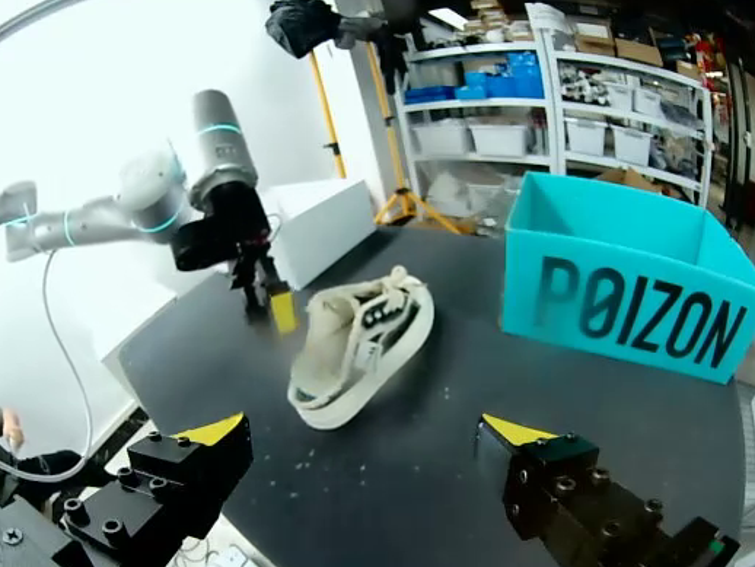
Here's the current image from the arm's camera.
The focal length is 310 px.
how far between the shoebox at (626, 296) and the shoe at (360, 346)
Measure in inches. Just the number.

12.6

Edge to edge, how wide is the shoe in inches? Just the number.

5.6

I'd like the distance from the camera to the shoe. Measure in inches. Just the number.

13.9

